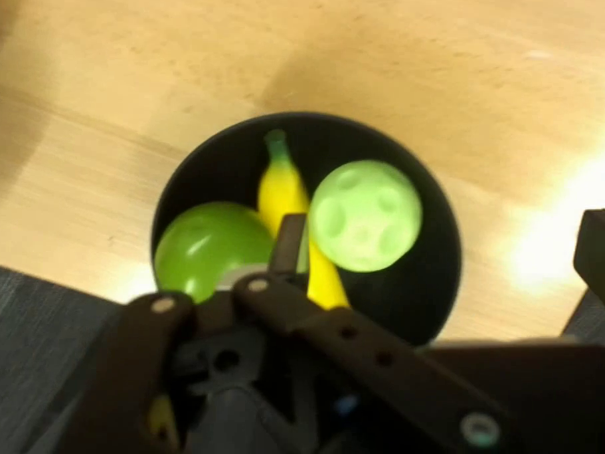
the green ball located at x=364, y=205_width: 0.061 m
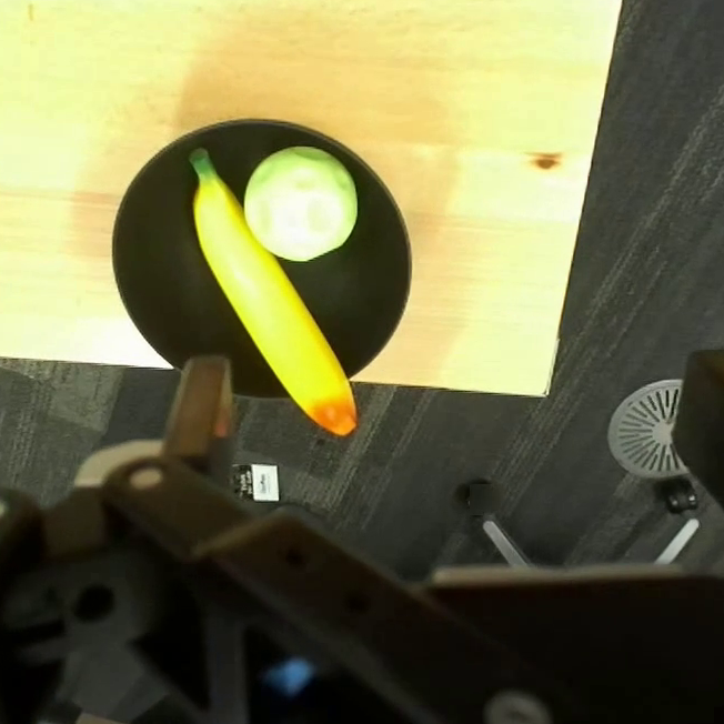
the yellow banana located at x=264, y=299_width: 0.037 m
